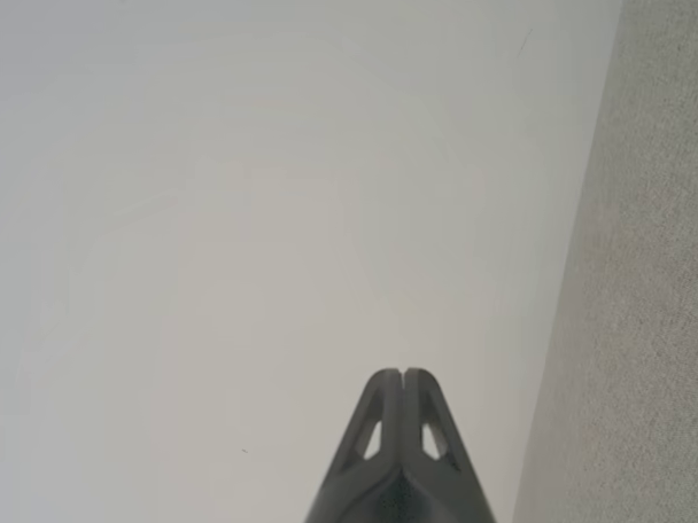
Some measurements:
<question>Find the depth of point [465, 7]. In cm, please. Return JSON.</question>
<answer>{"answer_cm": 48.3}</answer>
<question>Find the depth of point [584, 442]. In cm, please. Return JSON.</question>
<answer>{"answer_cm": 32.9}</answer>
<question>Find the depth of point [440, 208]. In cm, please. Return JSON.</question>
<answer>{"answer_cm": 53.6}</answer>
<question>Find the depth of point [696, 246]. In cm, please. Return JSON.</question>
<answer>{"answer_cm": 21.0}</answer>
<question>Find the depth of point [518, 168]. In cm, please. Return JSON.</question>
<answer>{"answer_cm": 52.4}</answer>
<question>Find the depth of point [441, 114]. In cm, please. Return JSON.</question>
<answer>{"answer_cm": 50.9}</answer>
